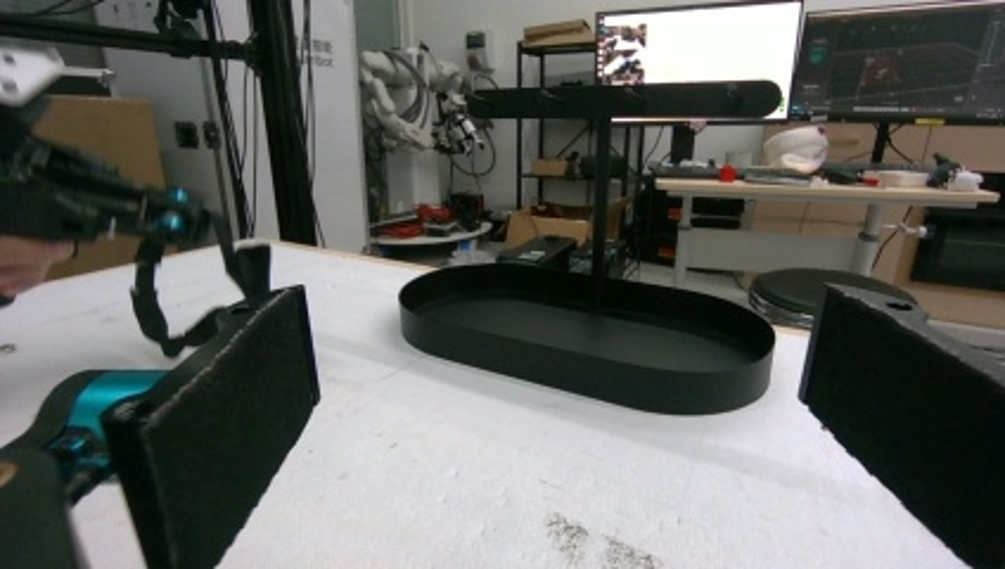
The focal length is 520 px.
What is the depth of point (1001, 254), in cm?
199.7
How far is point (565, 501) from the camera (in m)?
0.242
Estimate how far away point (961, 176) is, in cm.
124.1
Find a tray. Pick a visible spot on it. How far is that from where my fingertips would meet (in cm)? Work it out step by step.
Where the fingertips would meet: pixel (542, 313), depth ≈ 11.2 cm
Tray: pixel (643, 347), depth ≈ 40.5 cm
Ahead = object depth - fingertip depth = 40.5 - 11.2 = 29.3 cm
Right of the fingertips ≈ 10.2 cm
Down from the fingertips ≈ 4.4 cm
Distance = √(ahead² + right² + down²) = √(29.3² + 10.2² + 4.4²) = 31.3 cm
